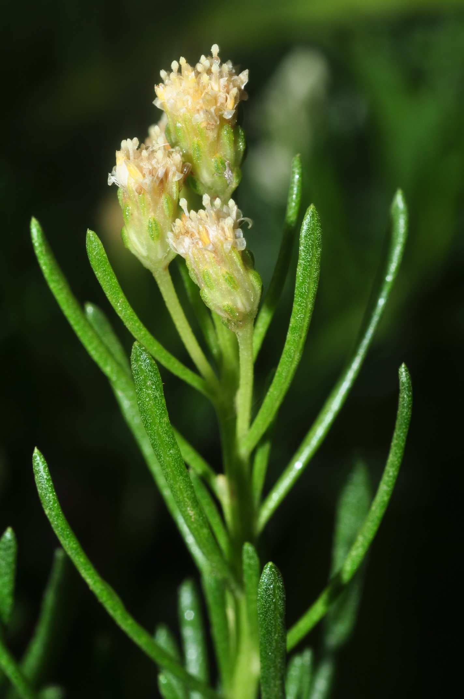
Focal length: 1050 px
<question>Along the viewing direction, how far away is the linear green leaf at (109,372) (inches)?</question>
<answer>About 1.6 in</answer>
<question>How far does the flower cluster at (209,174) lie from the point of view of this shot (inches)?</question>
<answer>About 1.5 in</answer>
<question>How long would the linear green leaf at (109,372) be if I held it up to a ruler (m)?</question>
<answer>About 0.015 m</answer>
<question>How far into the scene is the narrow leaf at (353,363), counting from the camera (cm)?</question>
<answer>About 4.3 cm</answer>
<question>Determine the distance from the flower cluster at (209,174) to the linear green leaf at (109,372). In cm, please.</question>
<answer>About 0.9 cm</answer>
